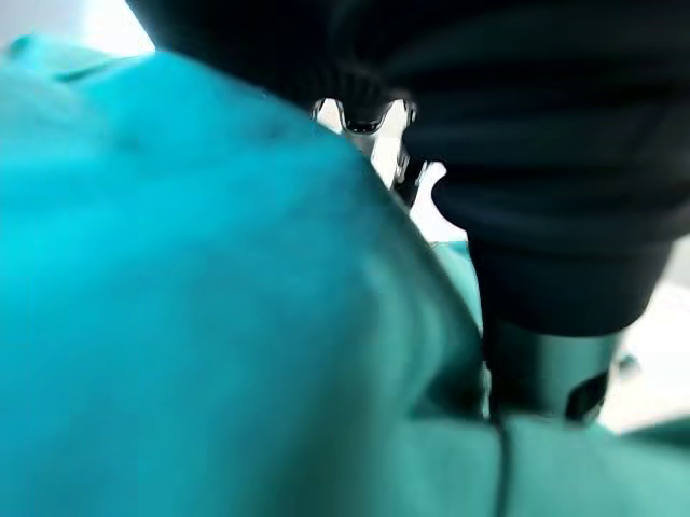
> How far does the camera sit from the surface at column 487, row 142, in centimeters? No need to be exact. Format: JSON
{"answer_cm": 7}
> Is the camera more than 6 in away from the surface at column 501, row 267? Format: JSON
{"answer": false}
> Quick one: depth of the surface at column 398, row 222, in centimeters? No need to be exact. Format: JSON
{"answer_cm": 9}
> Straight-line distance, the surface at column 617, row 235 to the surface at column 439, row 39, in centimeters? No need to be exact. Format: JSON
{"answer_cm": 6}
